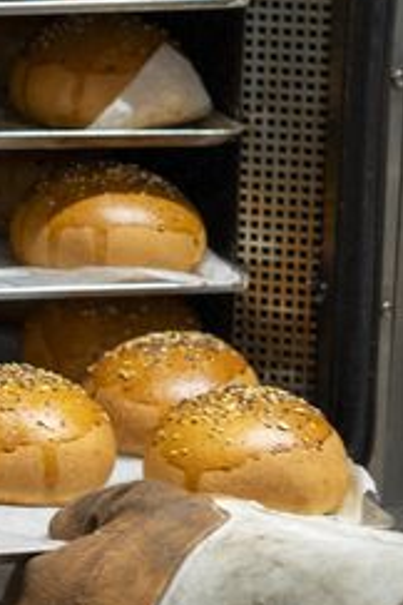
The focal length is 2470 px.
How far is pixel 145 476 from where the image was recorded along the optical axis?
8.06ft

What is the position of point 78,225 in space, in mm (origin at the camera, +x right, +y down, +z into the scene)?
(-130, -81, 2609)

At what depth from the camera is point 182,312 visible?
2737 mm

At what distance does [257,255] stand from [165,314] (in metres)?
0.15

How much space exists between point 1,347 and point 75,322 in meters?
0.17

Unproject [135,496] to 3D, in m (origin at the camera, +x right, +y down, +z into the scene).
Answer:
(-0.06, 0.17, 2.14)

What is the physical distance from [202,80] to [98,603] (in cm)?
85

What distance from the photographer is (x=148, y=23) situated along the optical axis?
8.91 ft

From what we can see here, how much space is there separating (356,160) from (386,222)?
7 centimetres

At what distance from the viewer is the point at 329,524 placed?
2.03 m

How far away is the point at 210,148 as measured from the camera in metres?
2.75

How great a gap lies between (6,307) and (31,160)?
0.58ft

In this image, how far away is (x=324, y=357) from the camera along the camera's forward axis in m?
2.61

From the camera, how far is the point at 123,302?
8.99 ft

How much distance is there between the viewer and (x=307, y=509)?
2.40m

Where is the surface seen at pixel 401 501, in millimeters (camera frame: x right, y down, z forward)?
(206, 205, 2538)

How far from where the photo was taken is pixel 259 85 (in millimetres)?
2581

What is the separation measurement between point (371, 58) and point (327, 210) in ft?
0.61
